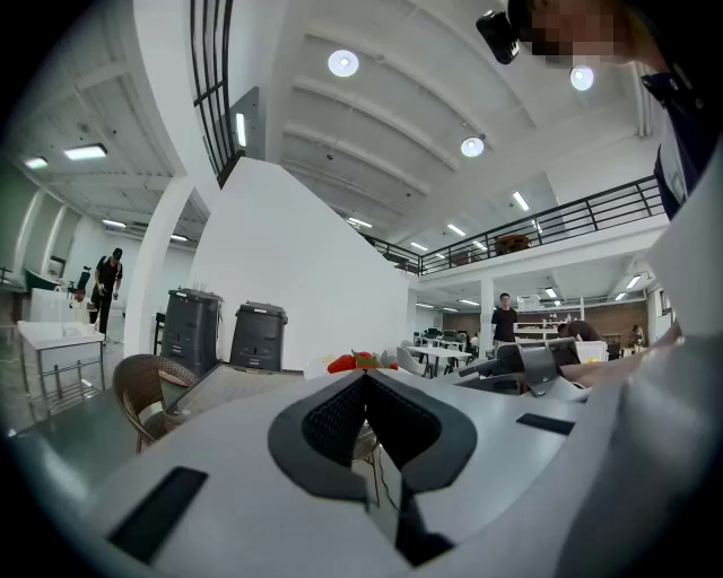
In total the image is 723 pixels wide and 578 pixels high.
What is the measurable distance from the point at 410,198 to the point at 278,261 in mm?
5636

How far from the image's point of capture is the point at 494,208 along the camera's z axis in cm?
483.7

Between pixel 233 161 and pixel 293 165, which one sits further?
pixel 293 165

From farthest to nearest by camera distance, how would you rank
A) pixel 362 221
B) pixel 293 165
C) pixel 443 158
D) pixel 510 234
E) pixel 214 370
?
pixel 362 221 > pixel 293 165 > pixel 443 158 > pixel 510 234 > pixel 214 370

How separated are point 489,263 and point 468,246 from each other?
3.870ft

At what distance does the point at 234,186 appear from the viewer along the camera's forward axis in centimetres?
213.7

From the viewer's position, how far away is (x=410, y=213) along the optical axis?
6531 mm

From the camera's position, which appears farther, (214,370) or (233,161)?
(233,161)

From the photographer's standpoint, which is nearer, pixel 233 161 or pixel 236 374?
pixel 236 374

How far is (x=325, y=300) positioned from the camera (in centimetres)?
271.1

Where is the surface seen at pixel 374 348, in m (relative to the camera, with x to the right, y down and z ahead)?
(0.214, 1.117, 3.052)

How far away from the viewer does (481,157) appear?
3700 millimetres

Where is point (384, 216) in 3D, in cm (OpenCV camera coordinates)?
(94.0, -312.2, 701.9)

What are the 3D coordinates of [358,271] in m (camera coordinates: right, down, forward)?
(-0.075, -0.297, 3.020)

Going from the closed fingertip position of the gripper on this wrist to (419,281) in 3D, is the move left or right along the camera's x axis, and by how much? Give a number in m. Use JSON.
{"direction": "right", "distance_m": 1.916}

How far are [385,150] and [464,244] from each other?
381.3cm

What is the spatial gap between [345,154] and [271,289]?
471.3cm

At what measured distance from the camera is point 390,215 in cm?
691.4

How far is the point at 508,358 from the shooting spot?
0.431ft

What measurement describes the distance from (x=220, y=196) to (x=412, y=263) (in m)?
5.562

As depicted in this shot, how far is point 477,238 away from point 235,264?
5.557m

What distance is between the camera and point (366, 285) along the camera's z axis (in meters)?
3.070

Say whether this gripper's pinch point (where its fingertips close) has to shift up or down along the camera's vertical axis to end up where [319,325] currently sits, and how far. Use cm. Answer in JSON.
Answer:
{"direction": "down", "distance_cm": 54.6}

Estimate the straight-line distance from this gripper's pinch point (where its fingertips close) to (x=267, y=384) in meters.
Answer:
0.921

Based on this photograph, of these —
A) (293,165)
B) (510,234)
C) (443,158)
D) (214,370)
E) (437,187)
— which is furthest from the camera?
(437,187)

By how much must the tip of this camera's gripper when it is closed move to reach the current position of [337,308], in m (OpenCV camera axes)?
(-0.433, 0.289, 2.678)

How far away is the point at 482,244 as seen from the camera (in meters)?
4.118
